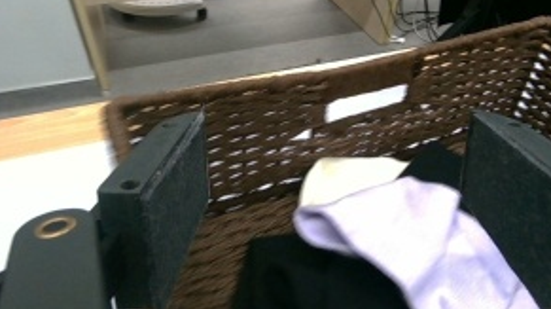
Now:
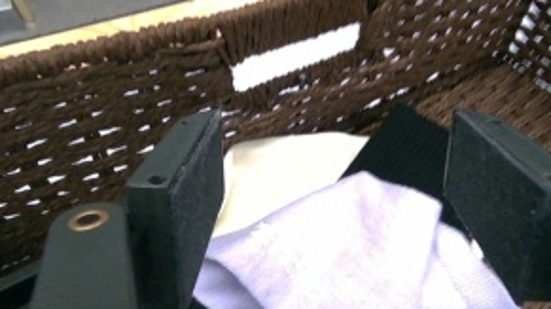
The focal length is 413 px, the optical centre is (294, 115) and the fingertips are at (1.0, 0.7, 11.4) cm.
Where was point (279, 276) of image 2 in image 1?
[356, 226]
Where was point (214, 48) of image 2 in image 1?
[320, 90]
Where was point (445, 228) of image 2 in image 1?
[463, 213]
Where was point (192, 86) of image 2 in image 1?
[303, 113]
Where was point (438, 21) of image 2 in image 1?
[459, 88]
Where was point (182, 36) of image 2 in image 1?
[305, 81]
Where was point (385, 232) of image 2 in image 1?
[422, 208]
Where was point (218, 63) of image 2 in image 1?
[320, 101]
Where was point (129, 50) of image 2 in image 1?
[277, 86]
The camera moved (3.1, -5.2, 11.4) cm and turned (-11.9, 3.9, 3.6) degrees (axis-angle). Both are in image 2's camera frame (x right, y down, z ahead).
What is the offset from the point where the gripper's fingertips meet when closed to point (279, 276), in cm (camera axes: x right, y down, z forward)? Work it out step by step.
Match in image 1: (356, 226)
Lens distortion: small
With the camera's turn undone = (356, 226) rotated by (11.9, -3.9, -3.6) degrees = (330, 134)
Shift in y = 134 - 276 = -142 px
Pixels from centre = 134 - 115 = 19 px
Depth = (focal length * move down - pixels from centre * move ahead) / shift = (413 * (-5.2) - 19 * 11.4) / (-142) = (-2147.6 - 216.6) / (-142) = -2364.2 / (-142) = 16.6 cm
Right of the camera = (x - centre x) * depth / focal length = (279 - 294) * 16.6 / 413 = -0.6 cm
Down from the camera = (y - centre y) * depth / focal length = (276 - 115) * 16.6 / 413 = 6.5 cm
From the fingertips = (right, down, depth) - fingertips = (-0.6, 6.5, 16.6) - (1.0, 0.7, 11.4) = (-1.6, 5.8, 5.2) cm
Would the fingertips close on that exact spot? no
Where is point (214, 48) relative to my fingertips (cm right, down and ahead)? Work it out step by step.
Match in image 1: (320, 90)
Lens distortion: small
With the camera's turn undone = (320, 90) rotated by (11.9, -3.9, -3.6) degrees = (288, 1)
Shift in x = 288 - 214 = 74 px
Pixels from centre = 288 - 294 = -6 px
Depth = (focal length * move right - pixels from centre * move ahead) / shift = (413 * 3.1 - (-6) * 11.4) / 74 = (1280.3 - (-68.4)) / 74 = 1348.7 / 74 = 18.2 cm
Right of the camera = (x - centre x) * depth / focal length = (214 - 294) * 18.2 / 413 = -3.5 cm
Down from the camera = (y - centre y) * depth / focal length = (48 - 115) * 18.2 / 413 = -3.0 cm
From the fingertips = (right, down, depth) - fingertips = (-3.5, -3.0, 18.2) - (1.0, 0.7, 11.4) = (-4.5, -3.7, 6.8) cm
Would the fingertips close on that exact spot? no
